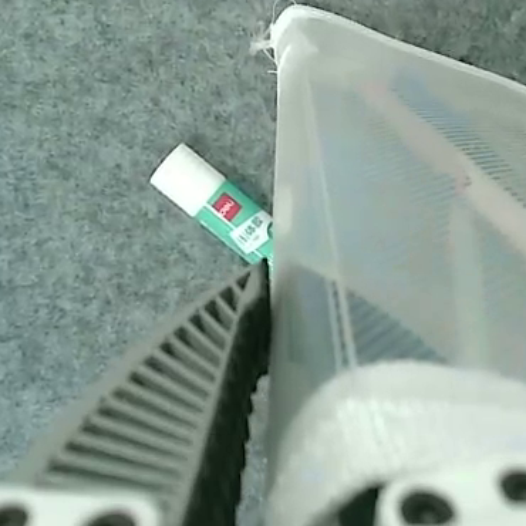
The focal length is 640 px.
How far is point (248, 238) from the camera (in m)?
0.240
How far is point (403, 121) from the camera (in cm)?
22.8
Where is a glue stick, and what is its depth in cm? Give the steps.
Pixel: (185, 178)
Endpoints: (203, 226), (235, 187)
Span in pixels = sqrt((235 - 203)^2 + (226 - 187)^2) = 50 px
Actual span: about 1.9 cm
Depth = focal length * actual span / span in pixels = 640 * 1.9 / 50 = 24.3 cm
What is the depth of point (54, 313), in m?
0.250
